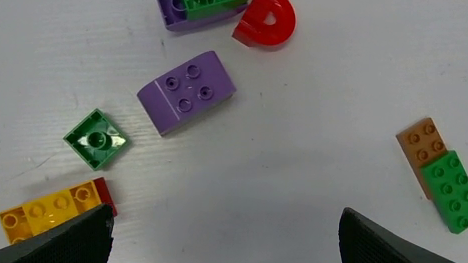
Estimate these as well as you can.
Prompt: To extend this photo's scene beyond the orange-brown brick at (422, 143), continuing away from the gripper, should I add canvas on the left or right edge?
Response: Right

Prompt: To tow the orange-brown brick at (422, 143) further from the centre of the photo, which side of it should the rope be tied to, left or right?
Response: Right

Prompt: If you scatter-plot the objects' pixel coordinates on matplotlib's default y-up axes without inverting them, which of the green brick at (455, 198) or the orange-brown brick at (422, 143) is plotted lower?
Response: The orange-brown brick

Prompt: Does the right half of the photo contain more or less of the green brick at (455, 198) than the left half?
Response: More

